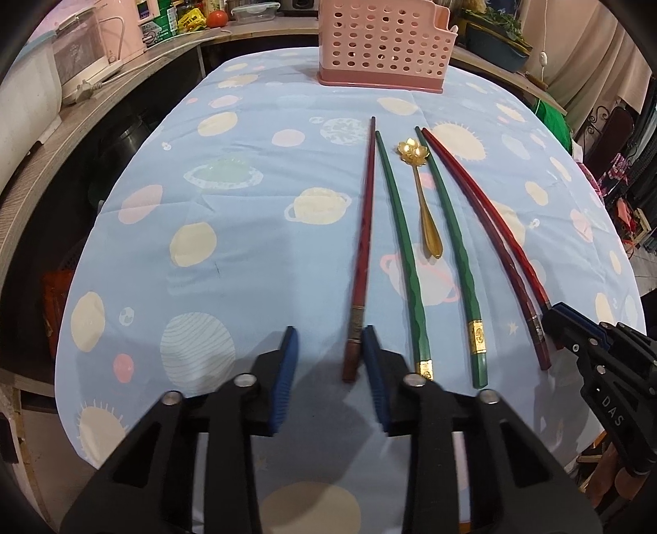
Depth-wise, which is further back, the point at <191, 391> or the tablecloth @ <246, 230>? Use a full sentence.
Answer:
Of the two, the point at <191, 391> and the tablecloth @ <246, 230>, the farther is the tablecloth @ <246, 230>.
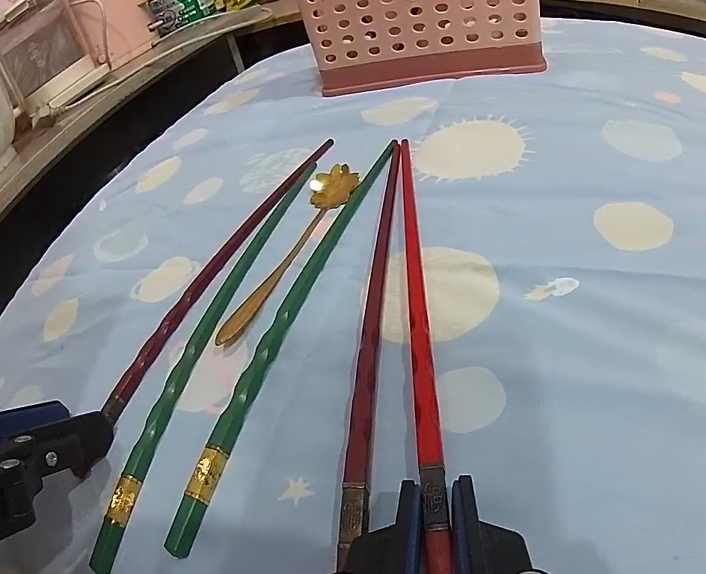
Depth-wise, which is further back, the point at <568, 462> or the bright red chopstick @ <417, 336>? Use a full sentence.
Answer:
Of the two, the point at <568, 462> and the bright red chopstick @ <417, 336>, the farther is the bright red chopstick @ <417, 336>.
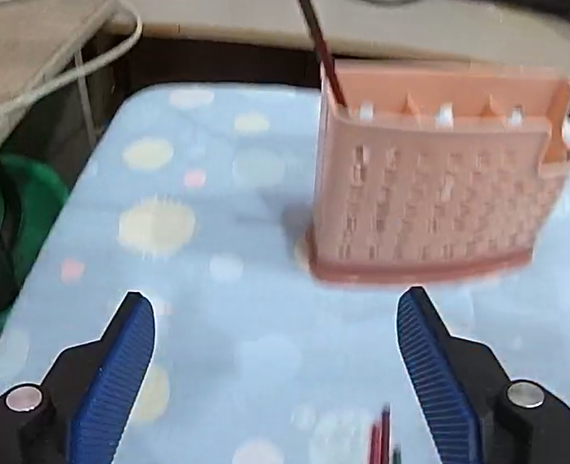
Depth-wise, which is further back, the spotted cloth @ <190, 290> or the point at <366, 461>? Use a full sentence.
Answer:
Of the two, the spotted cloth @ <190, 290> and the point at <366, 461>, the farther is the spotted cloth @ <190, 290>.
